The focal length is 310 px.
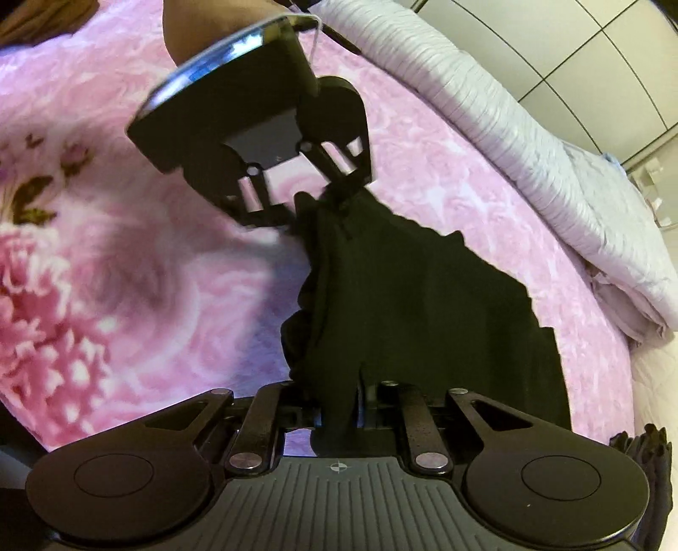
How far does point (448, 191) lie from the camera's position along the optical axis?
0.463 metres

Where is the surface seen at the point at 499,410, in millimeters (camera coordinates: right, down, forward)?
(48, 32, 78)

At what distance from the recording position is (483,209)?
19.67 inches

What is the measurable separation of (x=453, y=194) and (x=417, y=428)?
1.548ft

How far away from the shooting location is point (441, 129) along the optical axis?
0.568 m

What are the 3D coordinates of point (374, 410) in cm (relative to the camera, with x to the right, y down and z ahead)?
(1.3, 3.5, 9.3)

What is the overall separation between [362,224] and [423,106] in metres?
0.488

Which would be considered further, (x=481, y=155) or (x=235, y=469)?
(x=481, y=155)

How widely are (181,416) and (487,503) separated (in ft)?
0.245

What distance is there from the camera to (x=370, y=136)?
42.9 cm

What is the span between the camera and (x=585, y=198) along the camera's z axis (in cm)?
61.2

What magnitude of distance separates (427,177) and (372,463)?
46.6 cm

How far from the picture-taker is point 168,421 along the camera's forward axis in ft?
0.234

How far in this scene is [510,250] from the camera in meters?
0.485

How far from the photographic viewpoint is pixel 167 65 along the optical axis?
12.32 inches

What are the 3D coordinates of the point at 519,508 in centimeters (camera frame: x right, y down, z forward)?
(3.4, 3.8, 4.0)

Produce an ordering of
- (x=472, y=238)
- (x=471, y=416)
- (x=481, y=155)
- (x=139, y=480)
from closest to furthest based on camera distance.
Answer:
1. (x=139, y=480)
2. (x=471, y=416)
3. (x=472, y=238)
4. (x=481, y=155)

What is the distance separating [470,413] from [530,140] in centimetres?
76.4

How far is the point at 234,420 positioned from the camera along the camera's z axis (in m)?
0.081

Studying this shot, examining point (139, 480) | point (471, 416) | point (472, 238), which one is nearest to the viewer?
point (139, 480)

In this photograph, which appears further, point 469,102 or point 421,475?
point 469,102

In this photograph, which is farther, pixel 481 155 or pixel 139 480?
pixel 481 155

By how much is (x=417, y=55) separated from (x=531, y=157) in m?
0.345
